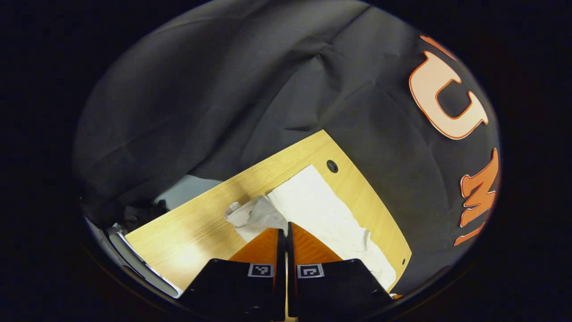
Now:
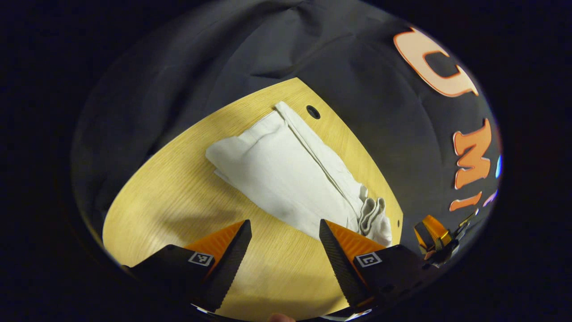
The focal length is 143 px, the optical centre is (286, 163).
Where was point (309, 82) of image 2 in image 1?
[333, 134]
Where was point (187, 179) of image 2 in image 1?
[210, 226]
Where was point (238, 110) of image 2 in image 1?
[263, 168]
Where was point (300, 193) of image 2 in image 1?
hidden
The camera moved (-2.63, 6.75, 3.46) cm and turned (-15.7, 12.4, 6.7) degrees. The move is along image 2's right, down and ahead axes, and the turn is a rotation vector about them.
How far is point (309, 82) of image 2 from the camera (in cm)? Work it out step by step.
Same point in image 1: (333, 134)
Lens distortion: too large to triangulate
Depth ≈ 48.9 cm
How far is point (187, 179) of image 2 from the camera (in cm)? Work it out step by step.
Same point in image 1: (210, 226)
Lens distortion: too large to triangulate
Depth ≈ 18.0 cm
